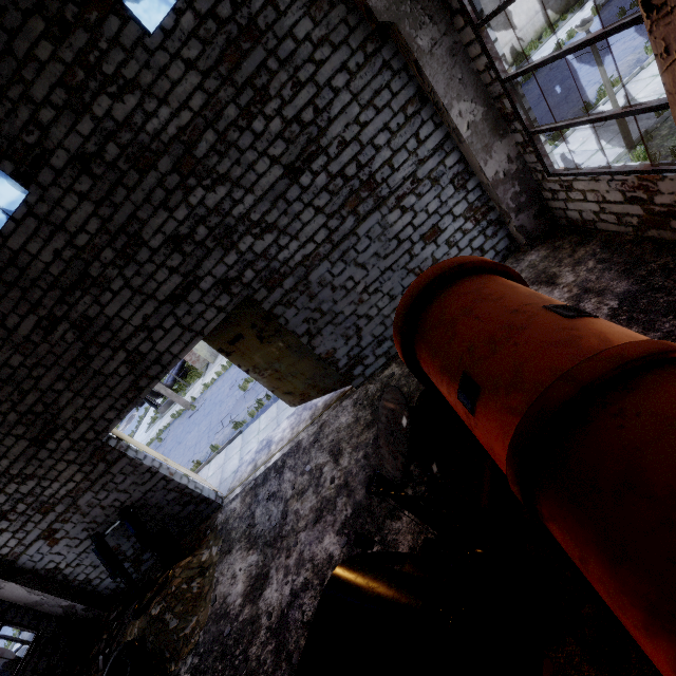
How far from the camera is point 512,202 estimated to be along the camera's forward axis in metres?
7.46

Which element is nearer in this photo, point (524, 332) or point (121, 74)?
point (524, 332)

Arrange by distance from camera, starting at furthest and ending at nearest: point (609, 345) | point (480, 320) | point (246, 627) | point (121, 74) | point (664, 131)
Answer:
point (664, 131) → point (246, 627) → point (121, 74) → point (480, 320) → point (609, 345)

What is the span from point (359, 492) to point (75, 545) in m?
9.29

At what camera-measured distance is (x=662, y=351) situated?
2812mm

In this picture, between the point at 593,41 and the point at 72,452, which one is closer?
the point at 593,41

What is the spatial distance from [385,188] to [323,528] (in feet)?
23.7

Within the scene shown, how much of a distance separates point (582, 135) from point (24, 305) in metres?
15.7

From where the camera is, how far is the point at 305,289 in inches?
313

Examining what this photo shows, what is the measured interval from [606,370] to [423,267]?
18.8 ft

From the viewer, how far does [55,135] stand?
6051mm

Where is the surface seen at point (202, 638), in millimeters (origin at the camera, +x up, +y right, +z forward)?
(-6439, -2908, 7242)

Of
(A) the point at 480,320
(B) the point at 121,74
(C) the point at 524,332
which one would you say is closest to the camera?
(C) the point at 524,332

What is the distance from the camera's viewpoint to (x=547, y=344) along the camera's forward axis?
11.2 feet

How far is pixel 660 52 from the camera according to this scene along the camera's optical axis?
307cm

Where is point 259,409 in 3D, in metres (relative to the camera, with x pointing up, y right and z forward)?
(-2.98, -3.29, 14.12)

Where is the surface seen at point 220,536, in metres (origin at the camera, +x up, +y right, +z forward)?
(-5.45, -3.24, 9.30)

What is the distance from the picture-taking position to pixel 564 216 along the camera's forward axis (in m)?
7.45

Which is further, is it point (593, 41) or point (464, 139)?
point (464, 139)

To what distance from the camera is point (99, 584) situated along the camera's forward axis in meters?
10.8

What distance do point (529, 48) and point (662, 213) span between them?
24000 millimetres

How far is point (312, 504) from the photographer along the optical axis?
753 cm

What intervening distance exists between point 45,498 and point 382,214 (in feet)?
37.7
